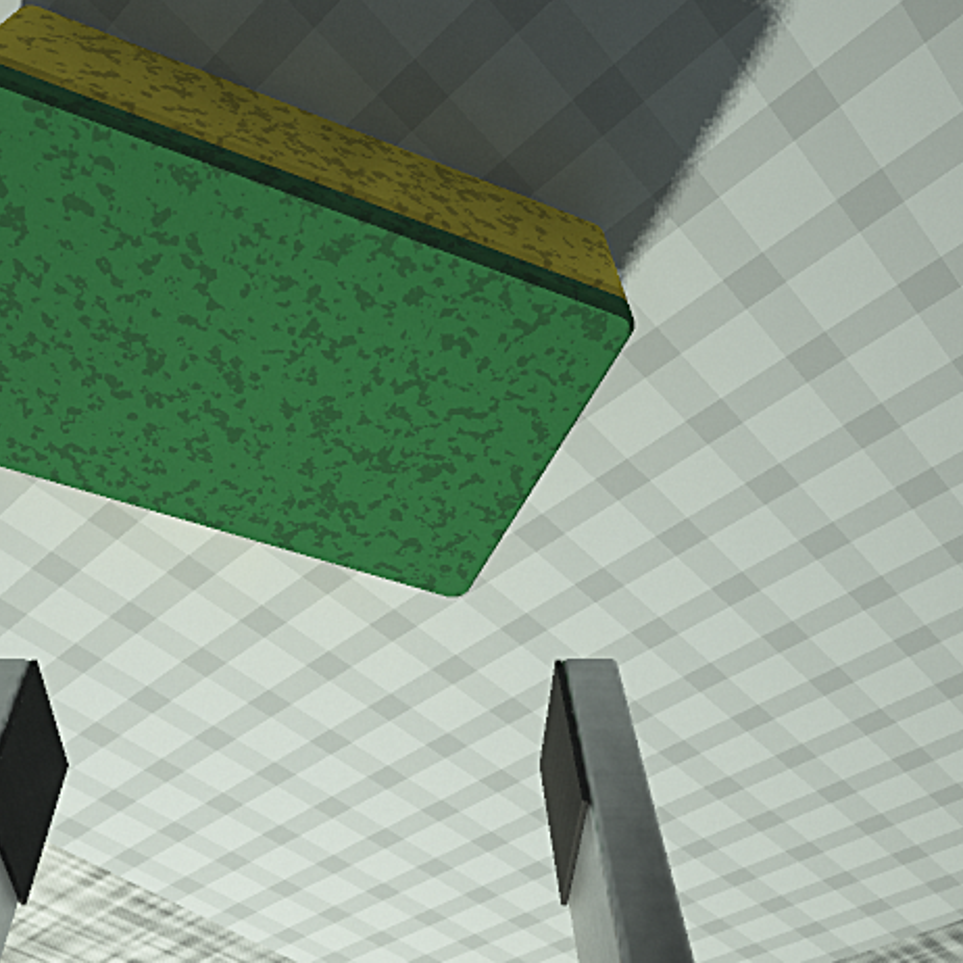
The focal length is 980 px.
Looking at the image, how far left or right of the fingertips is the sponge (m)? left: 0.011 meters
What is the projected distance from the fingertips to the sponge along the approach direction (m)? around 0.057 meters
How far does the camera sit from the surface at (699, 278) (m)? around 0.184 meters
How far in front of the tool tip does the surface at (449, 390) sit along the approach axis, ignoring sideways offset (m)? around 0.056 meters
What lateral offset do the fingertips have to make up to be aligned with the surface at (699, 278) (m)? right: 0.070 meters
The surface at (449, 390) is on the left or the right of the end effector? right
